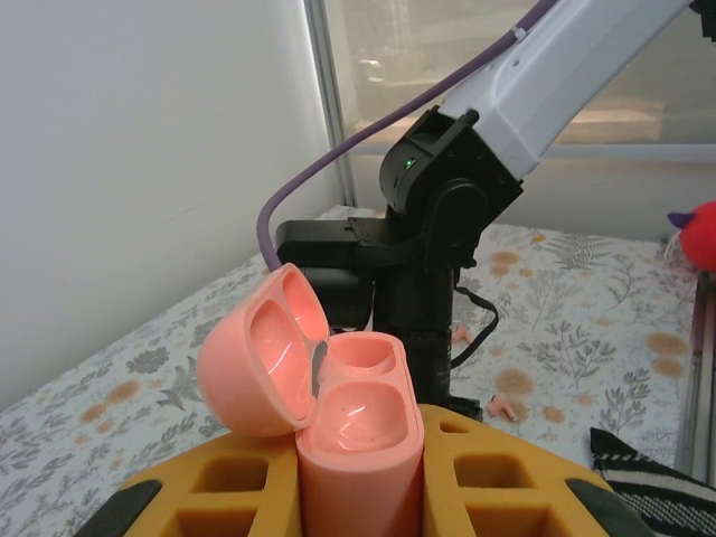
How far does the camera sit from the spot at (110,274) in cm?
69.9
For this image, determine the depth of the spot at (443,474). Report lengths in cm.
6.8
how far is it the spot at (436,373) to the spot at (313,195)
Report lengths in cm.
78.9
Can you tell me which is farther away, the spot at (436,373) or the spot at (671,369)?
spot at (671,369)
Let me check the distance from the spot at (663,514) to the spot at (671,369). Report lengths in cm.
18.4
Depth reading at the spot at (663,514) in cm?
32.2
